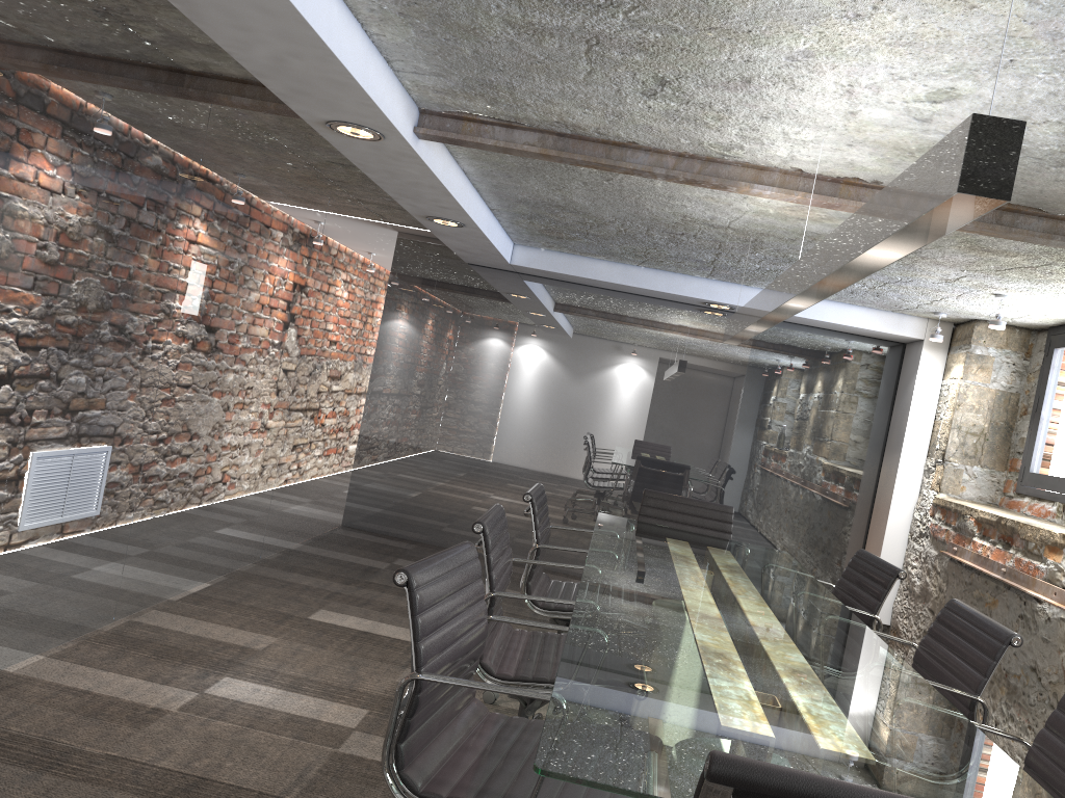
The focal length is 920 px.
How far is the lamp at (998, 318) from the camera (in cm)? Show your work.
Edge pixels: (999, 292), (996, 330)
Real size: about 19.2 cm
Size in the image = sqrt((999 - 996)^2 + (330 - 292)^2) = 38 px
Distance = focal length * real size / size in the image = 920 * 19.2 / 38 = 464.8 cm
